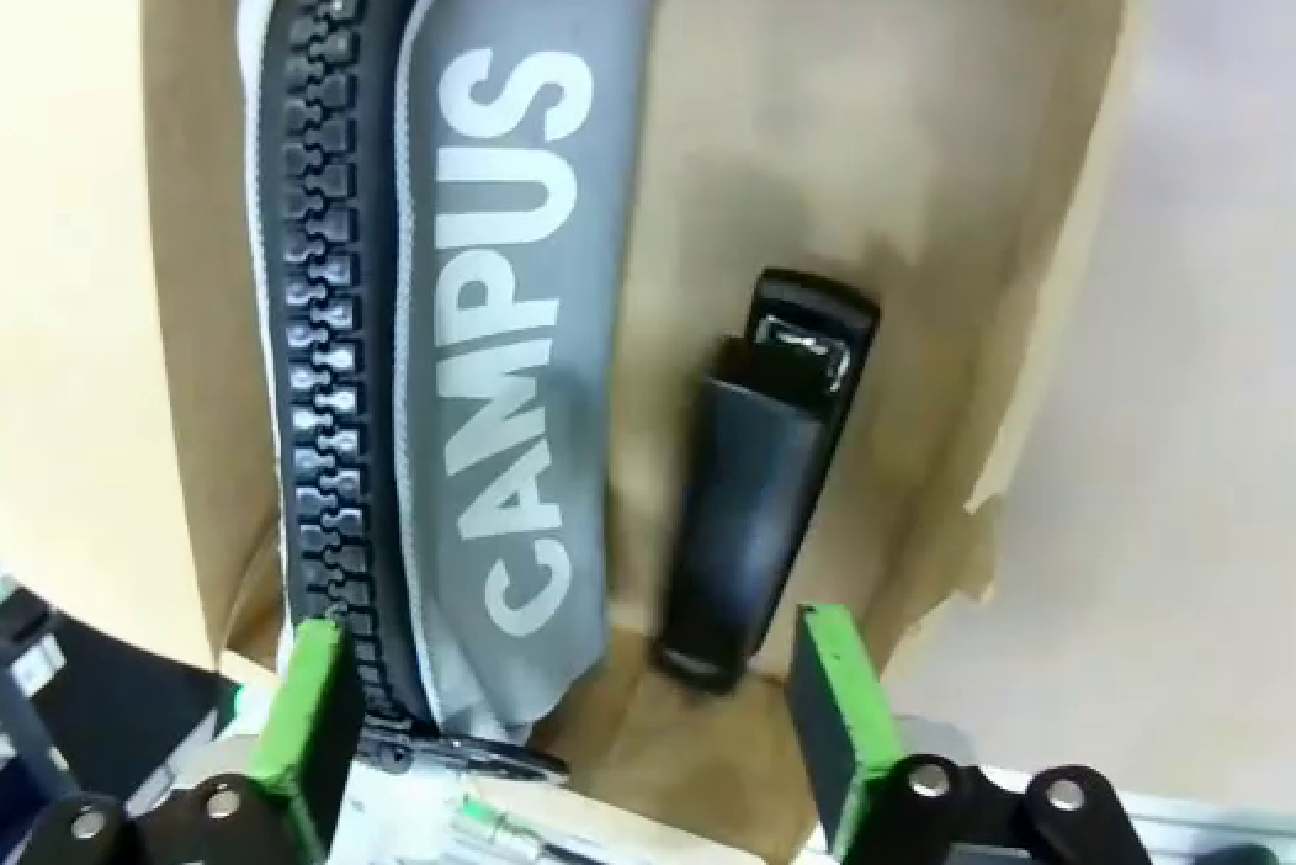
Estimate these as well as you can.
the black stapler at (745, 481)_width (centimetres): 3.4
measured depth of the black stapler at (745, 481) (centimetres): 21.0
